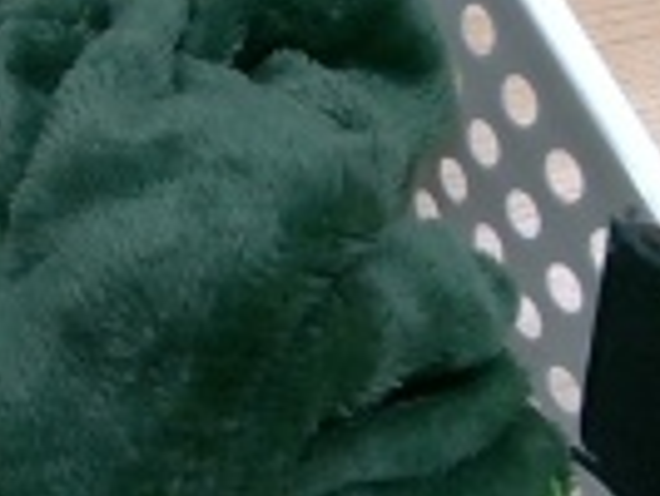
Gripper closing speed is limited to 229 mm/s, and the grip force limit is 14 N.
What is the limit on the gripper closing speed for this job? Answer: 229 mm/s.
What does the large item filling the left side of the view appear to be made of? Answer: It appears to be made of soft, plush fabric.
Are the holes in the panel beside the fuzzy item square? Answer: No, they are rounded.
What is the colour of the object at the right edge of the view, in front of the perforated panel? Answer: Black.
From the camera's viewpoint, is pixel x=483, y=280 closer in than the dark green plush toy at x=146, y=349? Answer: No.
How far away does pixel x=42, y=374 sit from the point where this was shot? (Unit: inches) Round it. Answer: 5
